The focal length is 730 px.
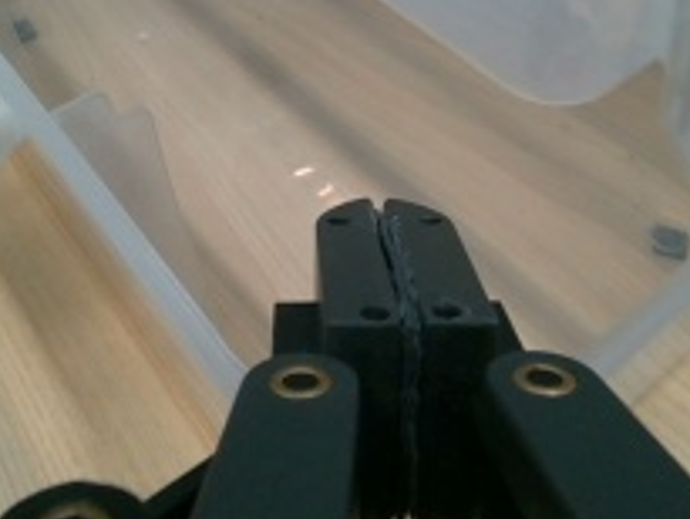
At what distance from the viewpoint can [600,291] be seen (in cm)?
23.1

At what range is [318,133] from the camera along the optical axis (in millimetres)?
273

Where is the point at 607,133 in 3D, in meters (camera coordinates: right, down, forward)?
(0.096, -0.047, 0.269)

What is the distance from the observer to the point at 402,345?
0.267 ft

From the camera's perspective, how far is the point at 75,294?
0.234 metres

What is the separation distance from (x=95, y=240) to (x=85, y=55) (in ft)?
0.333

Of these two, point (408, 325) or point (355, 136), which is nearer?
point (408, 325)

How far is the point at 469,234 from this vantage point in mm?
245

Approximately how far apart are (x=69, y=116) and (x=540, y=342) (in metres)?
0.148

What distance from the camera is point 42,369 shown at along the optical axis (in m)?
0.219

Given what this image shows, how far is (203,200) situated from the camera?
0.838 feet

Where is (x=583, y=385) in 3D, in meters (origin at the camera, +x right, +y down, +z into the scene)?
(0.023, 0.012, 0.071)

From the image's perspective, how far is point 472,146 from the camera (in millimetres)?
267

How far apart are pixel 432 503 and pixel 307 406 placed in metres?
0.024

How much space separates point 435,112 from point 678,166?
8.8 cm

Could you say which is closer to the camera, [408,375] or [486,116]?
[408,375]

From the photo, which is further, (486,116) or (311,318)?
(486,116)

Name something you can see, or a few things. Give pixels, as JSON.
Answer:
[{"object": "box wall", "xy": [112, 193]}]
